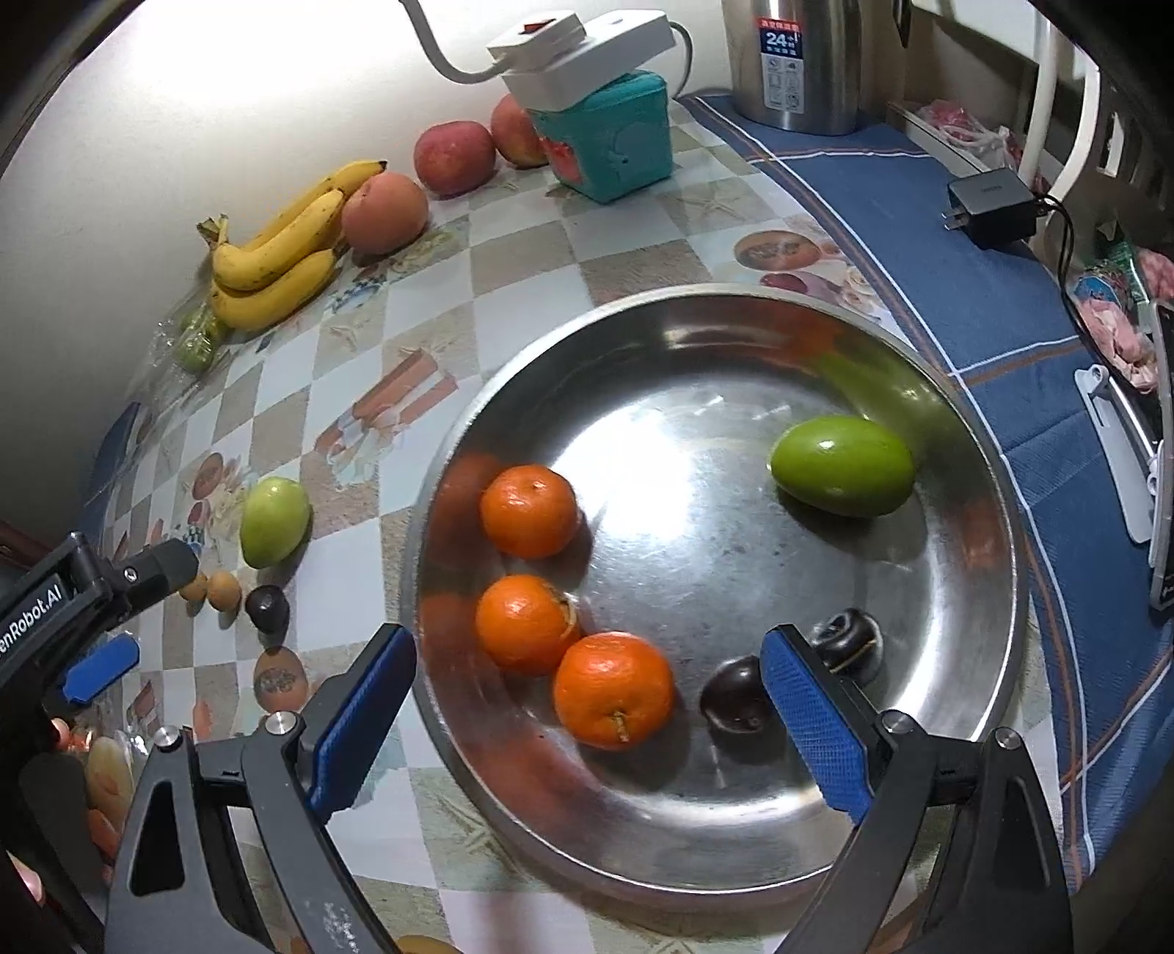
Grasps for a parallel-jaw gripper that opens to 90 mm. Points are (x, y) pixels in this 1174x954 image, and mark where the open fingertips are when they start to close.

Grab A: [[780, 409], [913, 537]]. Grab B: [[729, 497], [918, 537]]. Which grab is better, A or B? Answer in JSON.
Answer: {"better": "A", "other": "slips"}

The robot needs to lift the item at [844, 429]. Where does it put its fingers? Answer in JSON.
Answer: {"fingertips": [[830, 556], [838, 412]]}

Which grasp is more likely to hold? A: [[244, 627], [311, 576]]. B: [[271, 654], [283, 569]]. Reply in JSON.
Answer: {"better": "A", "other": "blocked"}

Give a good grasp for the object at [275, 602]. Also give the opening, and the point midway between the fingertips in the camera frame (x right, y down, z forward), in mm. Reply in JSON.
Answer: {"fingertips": [[254, 642], [305, 585]], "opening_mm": 57, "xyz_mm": [-171, 62, 203]}

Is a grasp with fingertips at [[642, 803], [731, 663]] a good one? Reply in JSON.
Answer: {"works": false, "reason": "slips"}

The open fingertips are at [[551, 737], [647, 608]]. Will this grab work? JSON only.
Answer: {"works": true}

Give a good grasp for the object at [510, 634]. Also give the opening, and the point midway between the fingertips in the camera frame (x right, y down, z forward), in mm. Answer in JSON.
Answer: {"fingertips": [[538, 727], [621, 595]], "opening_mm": 59, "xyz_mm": [-2, 58, 157]}

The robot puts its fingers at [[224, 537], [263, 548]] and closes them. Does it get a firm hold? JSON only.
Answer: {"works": false, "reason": "misses"}

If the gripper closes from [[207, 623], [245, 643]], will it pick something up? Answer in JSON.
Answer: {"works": false, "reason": "misses"}

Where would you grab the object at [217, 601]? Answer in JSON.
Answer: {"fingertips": [[227, 647], [238, 542]]}

